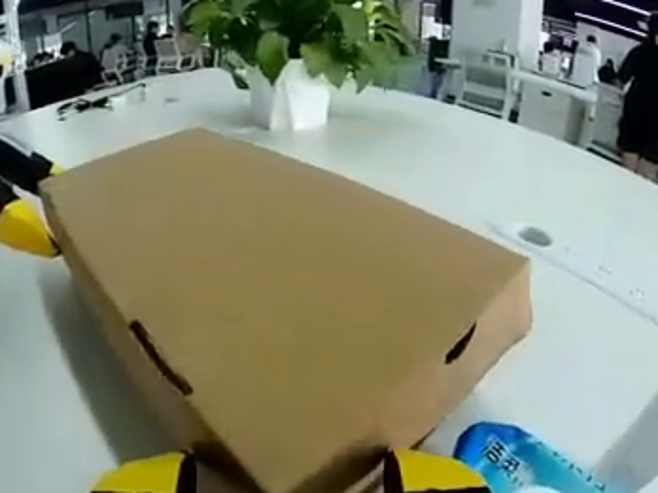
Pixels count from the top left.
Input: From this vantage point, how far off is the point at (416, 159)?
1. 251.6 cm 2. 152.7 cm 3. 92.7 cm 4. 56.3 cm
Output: 4. 56.3 cm
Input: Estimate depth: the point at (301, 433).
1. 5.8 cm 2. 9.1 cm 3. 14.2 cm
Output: 2. 9.1 cm
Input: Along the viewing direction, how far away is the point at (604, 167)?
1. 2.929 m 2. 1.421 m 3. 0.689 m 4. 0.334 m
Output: 3. 0.689 m
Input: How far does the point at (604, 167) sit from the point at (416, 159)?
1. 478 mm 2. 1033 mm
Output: 1. 478 mm
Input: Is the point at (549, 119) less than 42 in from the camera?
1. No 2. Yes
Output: 1. No
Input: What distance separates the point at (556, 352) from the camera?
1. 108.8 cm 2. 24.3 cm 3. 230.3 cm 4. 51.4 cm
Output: 2. 24.3 cm
